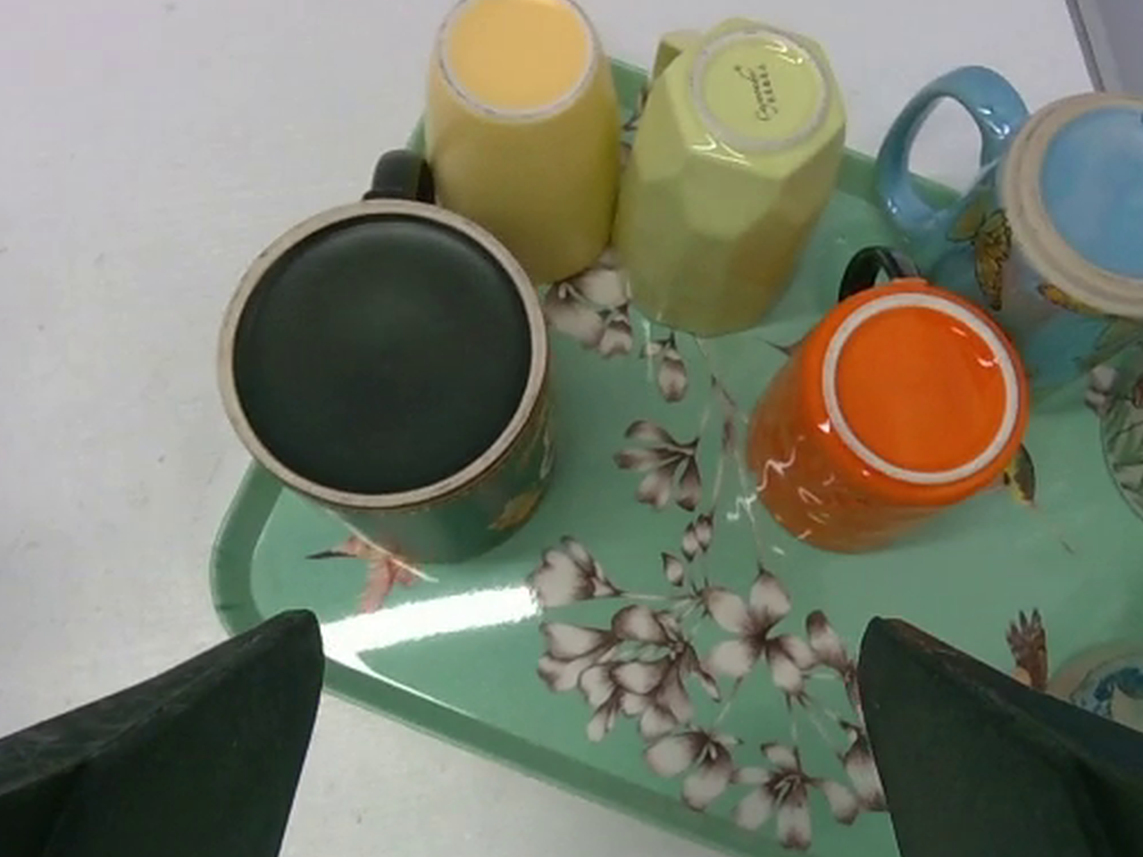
1. closer one? the yellow cup near (523, 119) / the green flowered tray near (644, 653)
Reply in plain English.
Of the yellow cup near (523, 119) and the green flowered tray near (644, 653), the shallower in depth is the yellow cup.
2. how wide would u say the orange mug near (891, 414) is
Round it. Reply in plain English.
In reality, the orange mug near (891, 414) is 0.08 m wide.
3. Distance of the dark mug near (380, 353) from the lens? Round it. Reply in plain English.
From the lens, the dark mug near (380, 353) is about 0.28 m away.
4. Q: distance between the orange mug near (891, 414) and the yellow cup near (523, 119)? Round it. Reply in plain English.
The distance from the orange mug near (891, 414) to the yellow cup near (523, 119) is 0.16 m.
